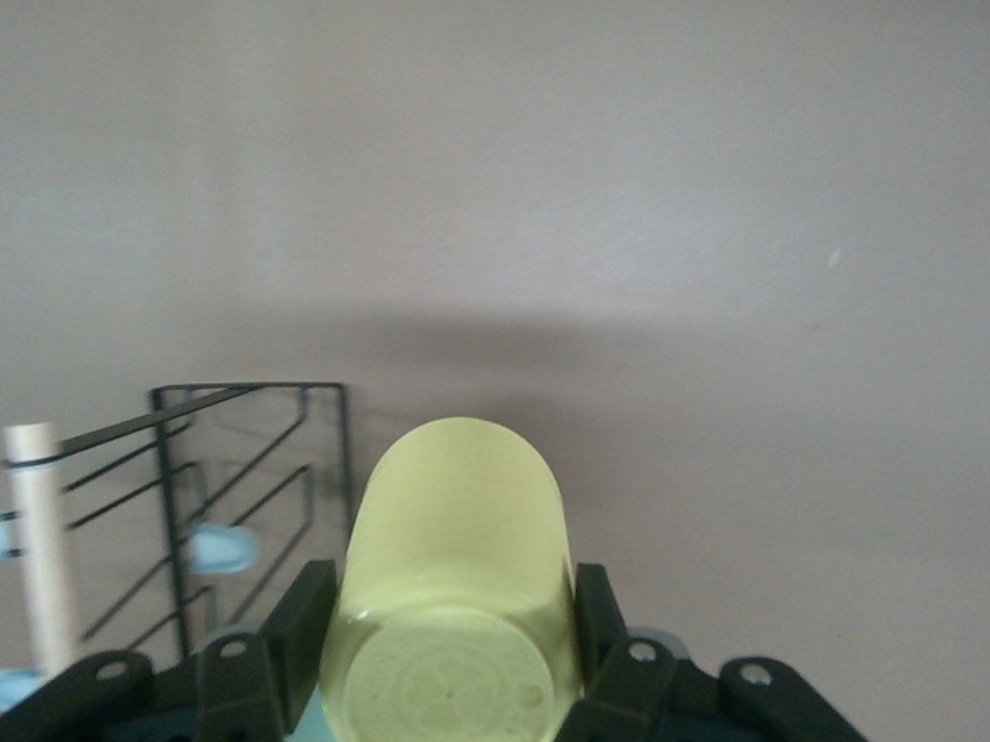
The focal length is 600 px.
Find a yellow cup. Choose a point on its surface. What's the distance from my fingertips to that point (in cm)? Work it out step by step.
Where the fingertips would meet: at (459, 591), depth ≈ 16.4 cm
Yellow cup: at (449, 648), depth ≈ 12.1 cm
Forward = object depth - fingertip depth = 12.1 - 16.4 = -4.3 cm
Right of the fingertips ≈ 0.1 cm
Down from the fingertips ≈ -0.4 cm
Total distance = sqrt(forward^2 + right^2 + down^2) = sqrt((-4.3)^2 + 0.1^2 + (-0.4)^2) = 4.3 cm
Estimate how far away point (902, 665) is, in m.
0.383
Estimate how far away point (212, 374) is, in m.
0.395
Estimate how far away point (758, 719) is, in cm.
9.4
